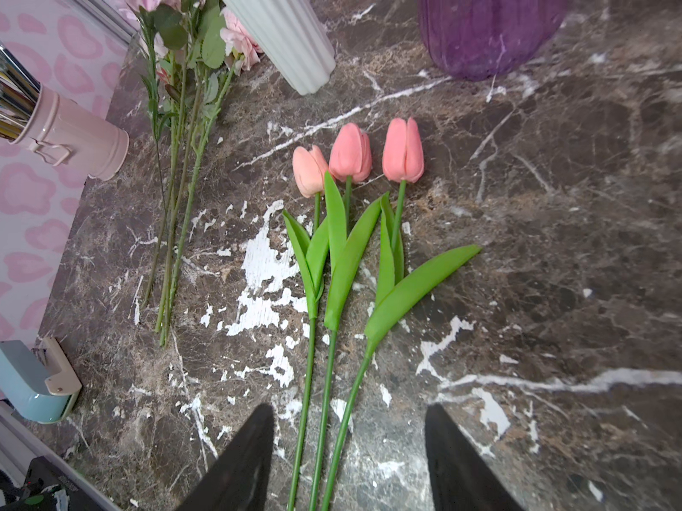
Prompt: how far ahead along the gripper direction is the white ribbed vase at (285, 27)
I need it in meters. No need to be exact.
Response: 0.25

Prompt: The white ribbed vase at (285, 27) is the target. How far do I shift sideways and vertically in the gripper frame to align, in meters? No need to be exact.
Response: 0.06 left; 0.15 up

